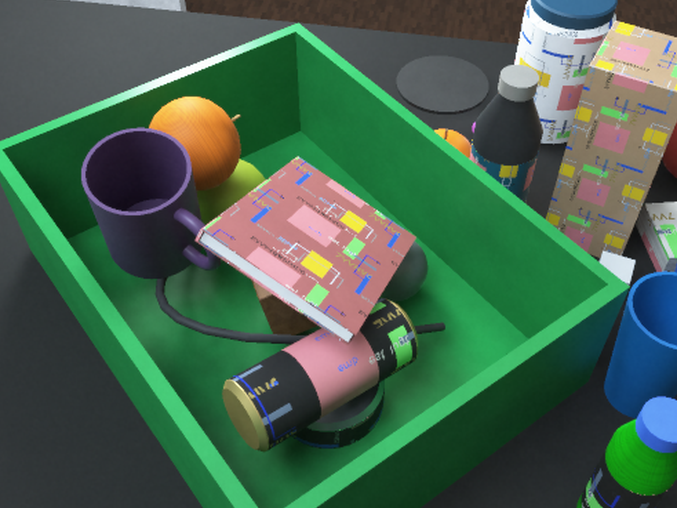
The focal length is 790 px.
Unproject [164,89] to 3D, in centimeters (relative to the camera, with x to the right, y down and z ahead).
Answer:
(-15.0, -14.2, 68.9)

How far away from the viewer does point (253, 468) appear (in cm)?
57.2

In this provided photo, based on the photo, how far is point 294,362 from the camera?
1.680ft

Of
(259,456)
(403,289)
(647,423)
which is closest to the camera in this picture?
(647,423)

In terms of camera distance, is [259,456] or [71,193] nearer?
[259,456]

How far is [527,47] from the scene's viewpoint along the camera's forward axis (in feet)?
2.470

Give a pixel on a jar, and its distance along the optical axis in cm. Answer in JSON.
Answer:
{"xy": [563, 43], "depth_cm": 72.2}

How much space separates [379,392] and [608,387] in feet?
0.599

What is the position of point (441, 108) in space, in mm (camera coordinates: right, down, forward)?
(112, -156, 850)

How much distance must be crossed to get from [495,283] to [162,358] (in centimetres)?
28.0

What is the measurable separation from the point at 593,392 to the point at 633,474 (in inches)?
6.08

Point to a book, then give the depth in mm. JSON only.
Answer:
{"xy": [310, 246], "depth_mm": 545}

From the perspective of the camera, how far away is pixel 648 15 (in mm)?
2443

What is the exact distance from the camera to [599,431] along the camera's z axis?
594 millimetres

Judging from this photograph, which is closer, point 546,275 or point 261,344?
point 546,275

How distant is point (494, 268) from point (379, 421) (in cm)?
15.8

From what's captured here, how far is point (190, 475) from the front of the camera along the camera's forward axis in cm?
52.5

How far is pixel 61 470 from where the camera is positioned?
0.576 meters

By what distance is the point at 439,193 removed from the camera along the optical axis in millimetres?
661
